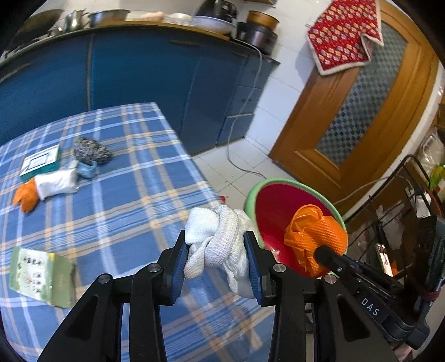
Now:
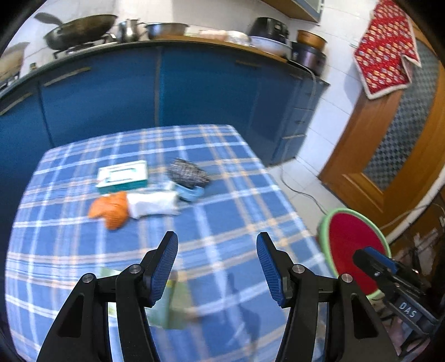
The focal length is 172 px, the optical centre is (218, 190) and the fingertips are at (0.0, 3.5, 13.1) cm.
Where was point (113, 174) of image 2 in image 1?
[32, 161]
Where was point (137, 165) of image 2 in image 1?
[52, 150]
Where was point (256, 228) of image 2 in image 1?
[153, 200]
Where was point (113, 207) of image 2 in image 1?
[26, 191]
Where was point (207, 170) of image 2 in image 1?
[114, 146]
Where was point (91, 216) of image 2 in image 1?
[14, 203]
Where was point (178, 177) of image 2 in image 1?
[79, 155]
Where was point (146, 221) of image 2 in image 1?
[52, 202]
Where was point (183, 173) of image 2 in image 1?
[84, 150]
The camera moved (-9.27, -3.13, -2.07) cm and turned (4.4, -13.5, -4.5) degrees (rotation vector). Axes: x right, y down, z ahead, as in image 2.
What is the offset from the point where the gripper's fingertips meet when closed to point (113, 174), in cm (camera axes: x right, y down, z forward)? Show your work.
Same point in image 1: (32, 161)
Lens distortion: too large to triangulate
Estimated depth ≈ 25.4 cm
Right of the camera ≈ -18.0 cm
Down from the camera ≈ -2.7 cm
Offset = (right, down, depth) − fingertips = (-18.0, -2.7, 25.4) − (0.0, 3.5, 13.1) = (-18.0, -6.2, 12.3) cm
Between the fingers? no
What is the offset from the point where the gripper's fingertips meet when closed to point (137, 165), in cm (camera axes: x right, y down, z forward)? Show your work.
Same point in image 1: (52, 150)
Lens distortion: too large to triangulate
Estimated depth ≈ 27.6 cm
Right of the camera ≈ -14.2 cm
Down from the camera ≈ -4.2 cm
Offset = (right, down, depth) − fingertips = (-14.2, -4.2, 27.6) − (0.0, 3.5, 13.1) = (-14.2, -7.7, 14.5) cm
Between the fingers? no
